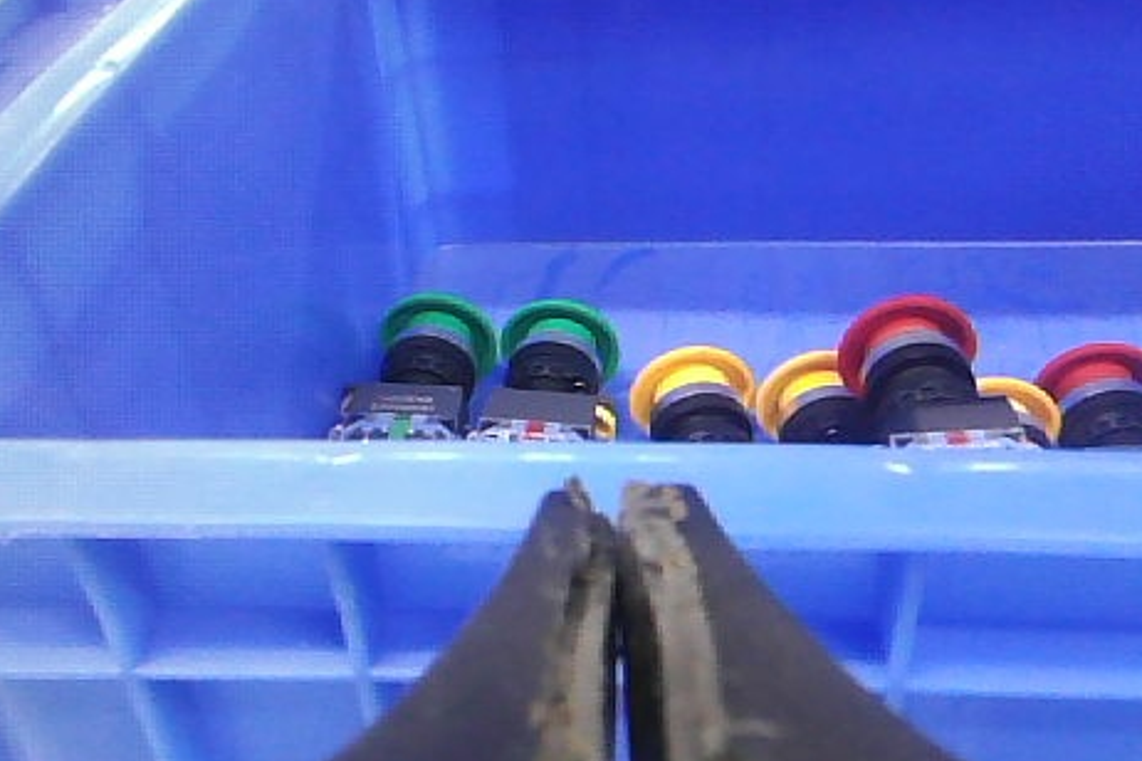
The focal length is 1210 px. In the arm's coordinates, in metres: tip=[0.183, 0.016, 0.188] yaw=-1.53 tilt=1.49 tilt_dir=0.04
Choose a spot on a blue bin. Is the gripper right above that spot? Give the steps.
Blue bin: at (144, 198)
Going straight down, the gripper lands at: (607, 645)
Offset right in the picture ≈ -0.090 m
Offset up in the picture ≈ 0.139 m
Picture right, in the arm's axes = (cos(yaw), sin(yaw)) = (cos(-1.53), sin(-1.53)) = (0.041, -0.999)
Picture up, in the arm's axes = (-sin(yaw), cos(yaw)) = (0.999, 0.041)
Move = offset right · picture right + offset up · picture up = -0.090 · (0.041, -0.999) + 0.139 · (0.999, 0.041) = (0.135, 0.096) m
New position = tip + move = (0.183, 0.016) + (0.135, 0.096) = (0.318, 0.112) m
Distance to move = √(0.135² + 0.096²) = 0.166 m
Lined up (within 0.02 m)? 0.166 ≥ 0.02, so no
